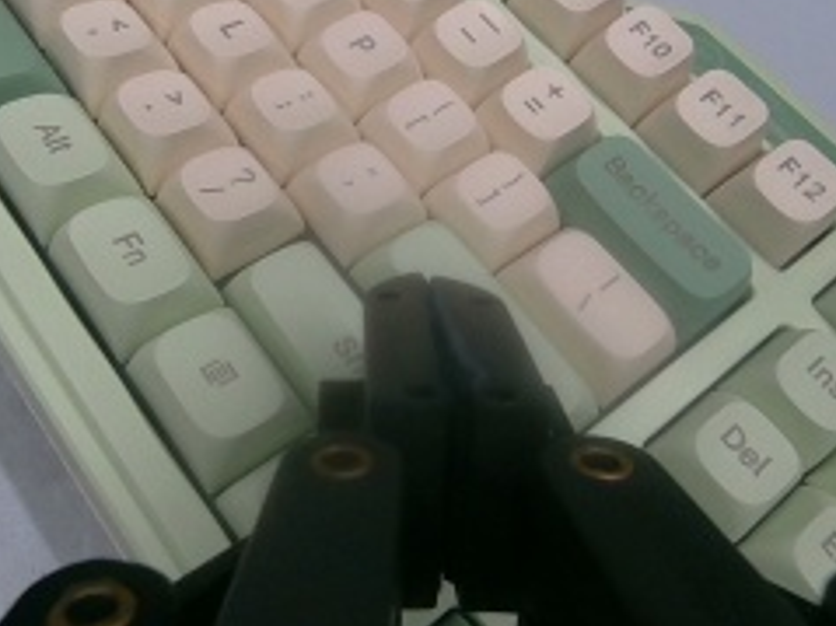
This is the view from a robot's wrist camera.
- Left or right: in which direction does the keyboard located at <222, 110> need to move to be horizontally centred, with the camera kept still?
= right
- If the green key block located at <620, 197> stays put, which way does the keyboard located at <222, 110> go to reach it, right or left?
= right
